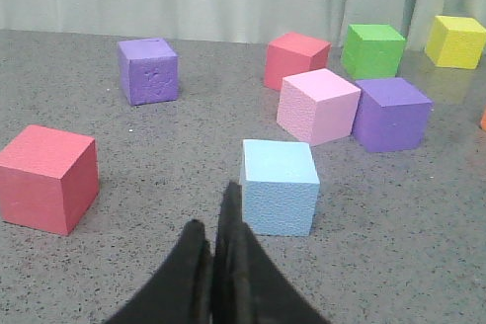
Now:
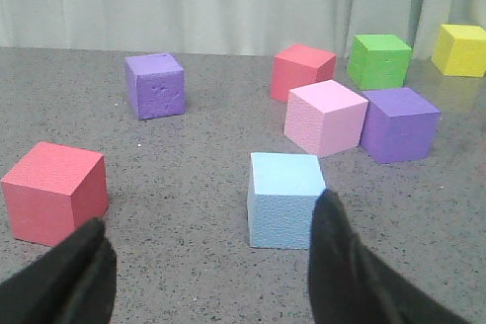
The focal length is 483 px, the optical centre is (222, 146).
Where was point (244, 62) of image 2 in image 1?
[238, 50]
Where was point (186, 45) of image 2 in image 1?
[179, 31]
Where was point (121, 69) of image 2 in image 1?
[114, 53]
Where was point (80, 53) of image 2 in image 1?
[72, 37]
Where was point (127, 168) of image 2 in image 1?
[119, 153]
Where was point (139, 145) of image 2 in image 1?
[131, 130]
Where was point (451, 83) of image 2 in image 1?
[444, 74]
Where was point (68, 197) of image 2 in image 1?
[58, 180]
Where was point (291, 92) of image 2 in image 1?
[285, 80]
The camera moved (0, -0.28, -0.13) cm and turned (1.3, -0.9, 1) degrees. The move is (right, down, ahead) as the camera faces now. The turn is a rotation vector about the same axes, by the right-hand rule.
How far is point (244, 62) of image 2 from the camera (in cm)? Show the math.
In image 1: (238, 50)
Lens distortion: small
Without the rotation = (238, 50) rotated by (-1.3, 0.9, -1) degrees = (244, 61)
Parallax in y = 61 - 62 = -1 px, too small to triangulate
Depth by eye: about 75.6 cm
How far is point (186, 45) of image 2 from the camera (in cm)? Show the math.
In image 1: (179, 31)
Lens distortion: small
Without the rotation = (179, 31) rotated by (-1.3, 0.9, -1) degrees = (185, 43)
Parallax in y = 43 - 45 = -2 px, too small to triangulate
Depth by eye: about 77.8 cm
